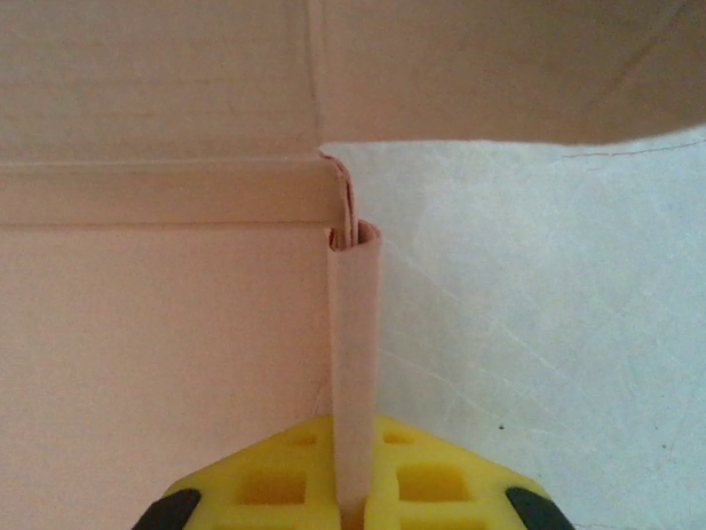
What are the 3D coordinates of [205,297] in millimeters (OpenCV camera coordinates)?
(-32, 7, 96)

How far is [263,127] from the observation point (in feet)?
0.301

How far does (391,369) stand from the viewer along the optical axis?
0.106m

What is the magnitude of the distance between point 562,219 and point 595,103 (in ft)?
0.080

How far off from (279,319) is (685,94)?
96mm

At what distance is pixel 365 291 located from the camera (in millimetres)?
60

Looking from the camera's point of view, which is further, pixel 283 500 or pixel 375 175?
pixel 375 175

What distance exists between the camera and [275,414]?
0.101 meters

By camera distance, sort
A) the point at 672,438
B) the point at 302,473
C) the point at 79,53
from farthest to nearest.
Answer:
the point at 672,438, the point at 79,53, the point at 302,473

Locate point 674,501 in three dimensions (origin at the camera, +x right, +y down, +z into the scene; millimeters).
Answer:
(79, 59, 111)

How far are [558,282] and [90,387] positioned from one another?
0.109 meters

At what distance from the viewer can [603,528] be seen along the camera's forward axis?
0.369ft

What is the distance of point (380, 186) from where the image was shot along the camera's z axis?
0.099 meters

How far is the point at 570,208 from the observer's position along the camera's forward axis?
0.100 m

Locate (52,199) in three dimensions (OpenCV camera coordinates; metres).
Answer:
(-0.064, -0.014, 0.093)

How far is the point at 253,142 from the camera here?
9.2 centimetres

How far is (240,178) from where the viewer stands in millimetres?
92

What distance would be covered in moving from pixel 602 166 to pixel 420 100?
4.3 cm

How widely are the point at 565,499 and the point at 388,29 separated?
117 mm

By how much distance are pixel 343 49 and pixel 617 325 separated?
0.086m

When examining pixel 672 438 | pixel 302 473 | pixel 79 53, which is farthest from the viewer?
pixel 672 438

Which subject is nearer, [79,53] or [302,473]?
[302,473]

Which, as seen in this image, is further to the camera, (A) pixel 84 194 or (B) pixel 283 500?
(A) pixel 84 194
